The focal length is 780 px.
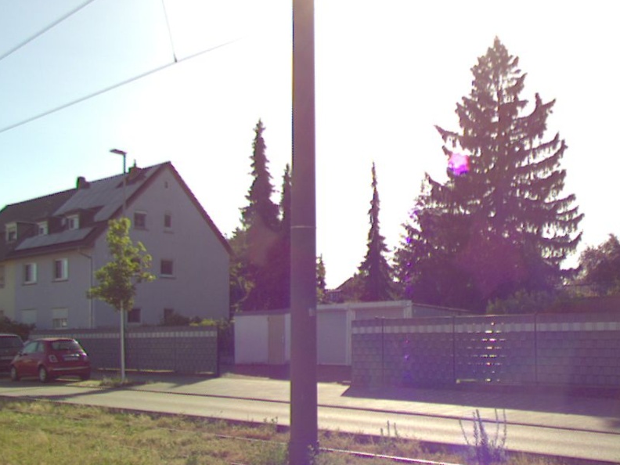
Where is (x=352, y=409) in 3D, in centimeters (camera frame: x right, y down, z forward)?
(98, 389, 1750)

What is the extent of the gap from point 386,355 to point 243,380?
7782 millimetres

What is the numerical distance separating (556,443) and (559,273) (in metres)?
30.6

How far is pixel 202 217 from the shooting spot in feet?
168

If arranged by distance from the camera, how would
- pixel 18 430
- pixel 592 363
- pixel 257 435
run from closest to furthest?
pixel 257 435 < pixel 18 430 < pixel 592 363

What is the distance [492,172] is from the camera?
46.2m

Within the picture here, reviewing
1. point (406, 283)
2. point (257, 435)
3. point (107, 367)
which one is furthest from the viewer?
point (406, 283)

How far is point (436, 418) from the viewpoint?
15201mm

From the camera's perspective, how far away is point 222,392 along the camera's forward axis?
2281cm

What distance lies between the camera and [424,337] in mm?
20880

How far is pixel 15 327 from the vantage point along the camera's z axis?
46.5 meters

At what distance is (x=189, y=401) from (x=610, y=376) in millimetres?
10666

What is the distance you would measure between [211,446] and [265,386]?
14610 millimetres

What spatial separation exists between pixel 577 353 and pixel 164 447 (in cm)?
1063

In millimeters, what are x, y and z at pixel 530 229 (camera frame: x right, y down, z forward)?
(12286, -168, 42580)

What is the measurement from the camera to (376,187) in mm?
52157

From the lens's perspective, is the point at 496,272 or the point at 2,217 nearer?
the point at 496,272

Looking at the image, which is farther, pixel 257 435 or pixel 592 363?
pixel 592 363

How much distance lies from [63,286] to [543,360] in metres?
36.0

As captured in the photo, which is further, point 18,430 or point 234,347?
point 234,347

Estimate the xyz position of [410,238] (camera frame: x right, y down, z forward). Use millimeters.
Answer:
(7510, 405, 57419)

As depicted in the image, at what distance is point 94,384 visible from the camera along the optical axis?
28.7m

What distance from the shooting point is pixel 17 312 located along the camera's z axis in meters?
52.1
